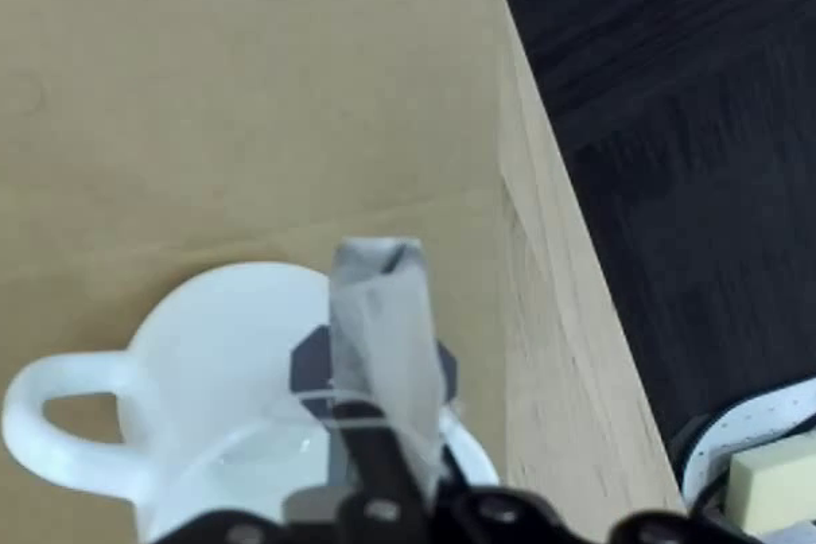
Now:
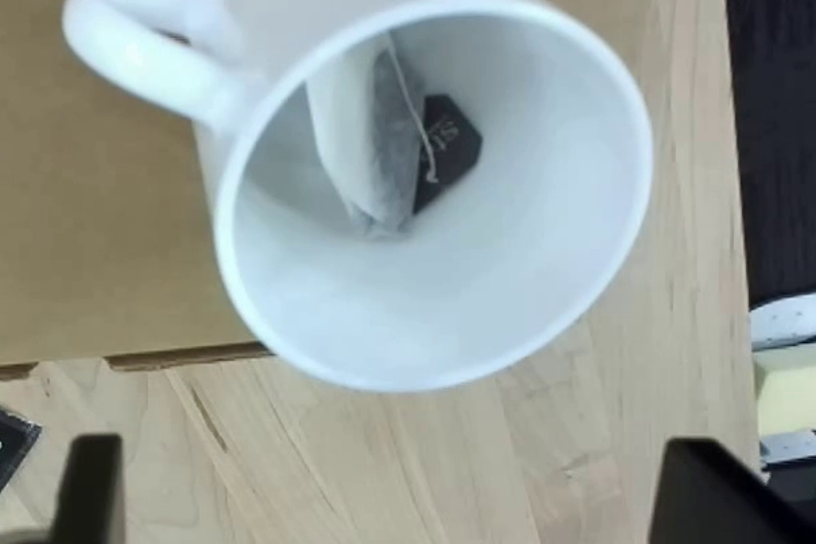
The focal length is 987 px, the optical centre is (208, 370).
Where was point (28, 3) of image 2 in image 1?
out of view
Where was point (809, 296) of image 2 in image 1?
[778, 392]
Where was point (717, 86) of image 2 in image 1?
[599, 305]
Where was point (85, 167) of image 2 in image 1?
[42, 488]
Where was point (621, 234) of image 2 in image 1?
hidden
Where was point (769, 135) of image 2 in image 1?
[705, 250]
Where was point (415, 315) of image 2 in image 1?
out of view
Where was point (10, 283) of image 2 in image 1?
out of view
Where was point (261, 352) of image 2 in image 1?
out of view
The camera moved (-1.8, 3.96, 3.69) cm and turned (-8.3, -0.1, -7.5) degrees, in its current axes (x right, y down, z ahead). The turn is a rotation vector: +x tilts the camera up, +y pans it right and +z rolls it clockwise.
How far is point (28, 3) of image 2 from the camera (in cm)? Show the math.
Same point in image 1: out of view, so can't triangulate
Depth by eye ≈ 23.6 cm
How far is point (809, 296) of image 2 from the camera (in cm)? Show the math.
Same point in image 1: (778, 392)
Lens distortion: small
With the camera's turn undone = (778, 392) rotated by (8.3, 0.1, 7.5) degrees = (783, 324)
Shift in y = 324 - 296 = 28 px
Pixels from centre = 324 - 370 = -46 px
Depth = (focal length * move down - pixels from centre * move ahead) / shift = (987 * 3.96 - (-46) * 3.69) / 28 = (3908.52 - (-169.74)) / 28 = 4078.26 / 28 = 145.7 cm
